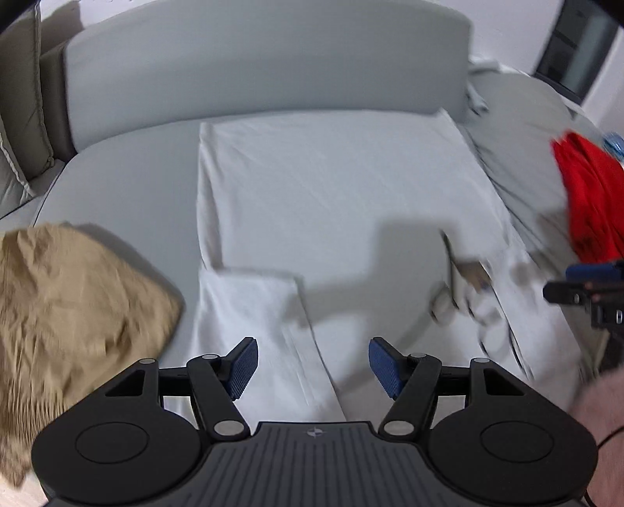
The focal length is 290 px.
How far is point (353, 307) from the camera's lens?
10.63 inches

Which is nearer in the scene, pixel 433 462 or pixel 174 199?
pixel 433 462

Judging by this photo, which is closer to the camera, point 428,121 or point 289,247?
point 289,247

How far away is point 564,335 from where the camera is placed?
251 millimetres

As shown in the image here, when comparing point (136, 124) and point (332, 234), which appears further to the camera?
point (136, 124)

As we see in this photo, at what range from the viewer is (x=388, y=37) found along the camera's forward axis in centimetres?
40.5

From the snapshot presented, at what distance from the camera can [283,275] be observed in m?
0.285

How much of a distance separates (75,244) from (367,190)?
37.4 centimetres

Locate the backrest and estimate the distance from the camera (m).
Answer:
(265, 70), 0.437 m

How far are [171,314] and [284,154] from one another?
0.899 feet

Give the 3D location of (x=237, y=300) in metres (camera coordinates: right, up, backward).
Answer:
(-0.071, -0.026, -0.253)

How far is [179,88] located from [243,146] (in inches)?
8.86

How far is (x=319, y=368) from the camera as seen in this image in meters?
0.230

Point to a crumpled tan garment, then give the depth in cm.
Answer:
[74,296], 22.6 cm

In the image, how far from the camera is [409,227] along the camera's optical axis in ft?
1.123

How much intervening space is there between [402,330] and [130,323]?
251mm

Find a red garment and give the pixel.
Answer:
[593, 203]

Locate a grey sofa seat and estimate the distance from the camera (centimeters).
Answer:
(129, 187), 36.1 centimeters

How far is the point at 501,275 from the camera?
303 millimetres

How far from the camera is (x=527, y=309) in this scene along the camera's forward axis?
0.892ft

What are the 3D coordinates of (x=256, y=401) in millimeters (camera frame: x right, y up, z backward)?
(-47, -101, -208)

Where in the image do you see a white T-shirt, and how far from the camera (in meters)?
(332, 187), 0.370 meters
